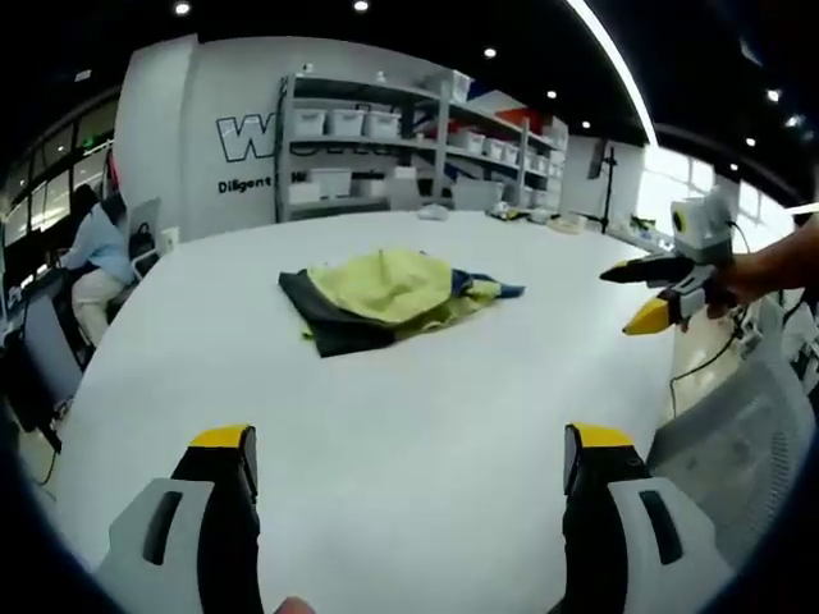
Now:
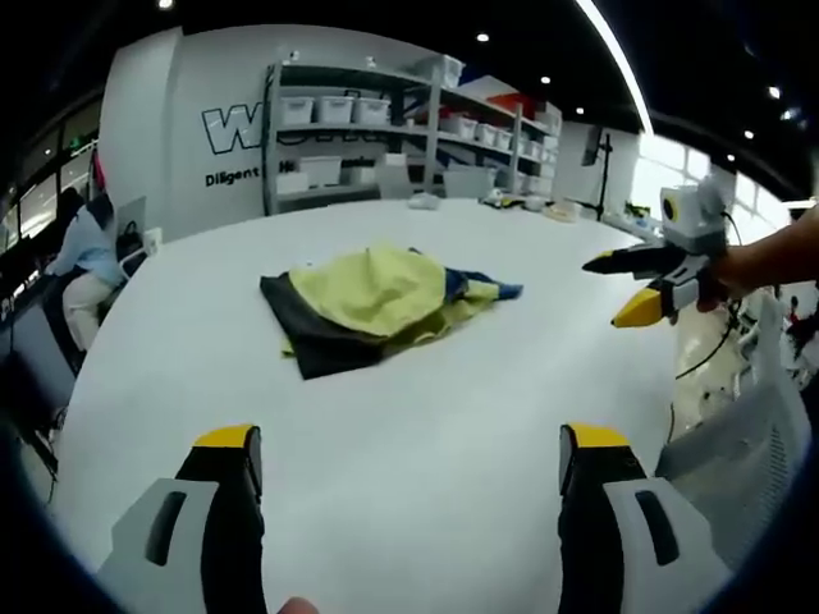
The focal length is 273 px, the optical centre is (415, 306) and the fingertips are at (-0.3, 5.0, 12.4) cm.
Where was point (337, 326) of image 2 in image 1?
[352, 314]
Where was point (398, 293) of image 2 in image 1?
[409, 288]
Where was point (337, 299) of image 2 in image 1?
[352, 292]
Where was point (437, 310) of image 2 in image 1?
[443, 302]
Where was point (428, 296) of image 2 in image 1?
[436, 290]
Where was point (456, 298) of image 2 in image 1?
[461, 294]
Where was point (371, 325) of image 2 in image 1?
[384, 314]
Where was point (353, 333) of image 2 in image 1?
[367, 319]
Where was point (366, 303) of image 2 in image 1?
[379, 296]
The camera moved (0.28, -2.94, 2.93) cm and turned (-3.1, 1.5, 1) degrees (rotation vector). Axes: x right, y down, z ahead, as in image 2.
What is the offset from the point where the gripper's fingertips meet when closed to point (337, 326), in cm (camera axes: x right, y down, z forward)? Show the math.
Same point in image 1: (352, 314)
Lens distortion: small
Corrected for the turn = (352, 314) rotated by (3.1, -1.5, -1) degrees = (344, 300)
Disparity in y = 300 - 326 = -26 px
Pixels from centre = 300 - 306 = -6 px
Depth = (focal length × move down - pixels from centre × move ahead) / disparity = (273 × (-2.94) - (-6) × 2.93) / (-26) = (-802.62 - (-17.58)) / (-26) = -785.04 / (-26) = 30.2 cm
Right of the camera ≈ -8.9 cm
Down from the camera ≈ 2.4 cm
Offset = (right, down, depth) - fingertips = (-8.9, 2.4, 30.2) - (-0.3, 5.0, 12.4) = (-8.6, -2.6, 17.8) cm
Between the fingers? no
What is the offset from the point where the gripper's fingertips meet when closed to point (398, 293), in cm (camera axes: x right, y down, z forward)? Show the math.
Same point in image 1: (409, 288)
Lens distortion: small
Corrected for the turn = (409, 288) rotated by (3.1, -1.5, -1) degrees = (401, 273)
Disparity in y = 273 - 293 = -20 px
Pixels from centre = 273 - 306 = -33 px
Depth = (focal length × move down - pixels from centre × move ahead) / disparity = (273 × (-2.94) - (-33) × 2.93) / (-20) = (-802.62 - (-96.69)) / (-20) = -705.93 / (-20) = 35.3 cm
Right of the camera = (x - centre x) × depth / focal length = (398 - 415) × 35.3 / 273 = -2.2 cm
Down from the camera = (y - centre y) × depth / focal length = (293 - 306) × 35.3 / 273 = -1.7 cm
Offset = (right, down, depth) - fingertips = (-2.2, -1.7, 35.3) - (-0.3, 5.0, 12.4) = (-1.9, -6.7, 22.9) cm
Between the fingers? no
